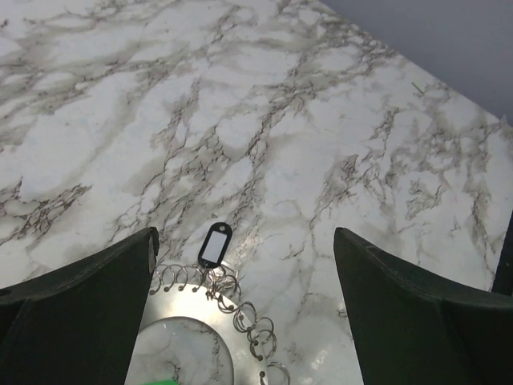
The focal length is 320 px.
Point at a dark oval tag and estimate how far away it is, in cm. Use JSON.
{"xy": [215, 245], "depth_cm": 29.1}
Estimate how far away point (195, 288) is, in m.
0.265
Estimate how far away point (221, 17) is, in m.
0.493
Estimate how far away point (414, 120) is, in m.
0.473
